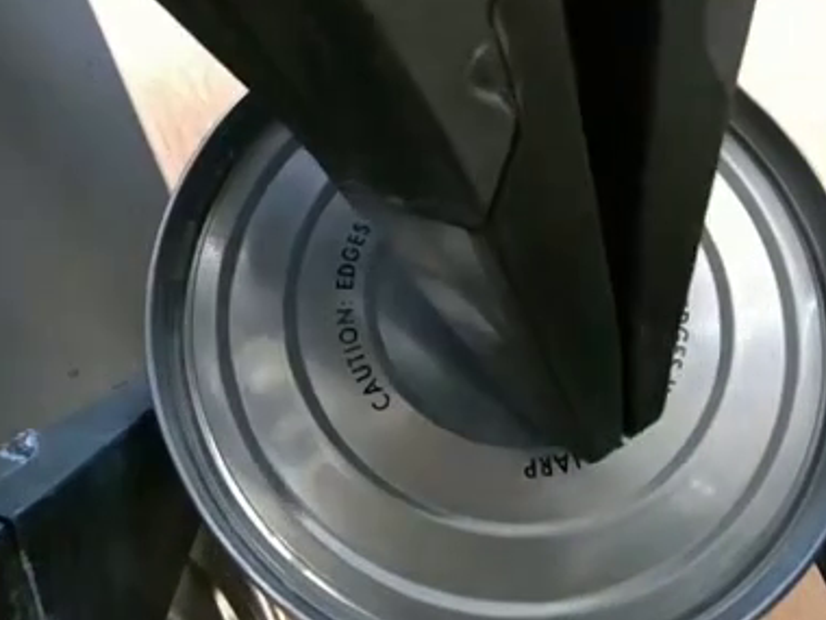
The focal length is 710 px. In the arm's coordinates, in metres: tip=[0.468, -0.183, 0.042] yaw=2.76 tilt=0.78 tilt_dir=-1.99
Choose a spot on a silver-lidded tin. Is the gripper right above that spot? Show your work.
Silver-lidded tin: pixel (509, 386)
Going straight down, the gripper lands at: (507, 384)
Error right in the image ≈ -0.004 m
Error up in the image ≈ -0.008 m
Image right, in the arm's axes = (cos(yaw), sin(yaw)) = (cos(2.76), sin(2.76)) = (-0.928, 0.372)
Image up, in the arm's axes = (-sin(yaw), cos(yaw)) = (-0.372, -0.928)
Move = error right * image right + error up * image up = -0.004 * (-0.928, 0.372) + (-0.008) * (-0.372, -0.928) = (0.007, 0.006) m
New position = tip + move = (0.468, -0.183) + (0.007, 0.006) = (0.475, -0.177) m
Distance to move = sqrt(0.007^2 + 0.006^2) = 0.009 m
Lined up (within 0.02 m)? 0.009 < 0.02, so yes
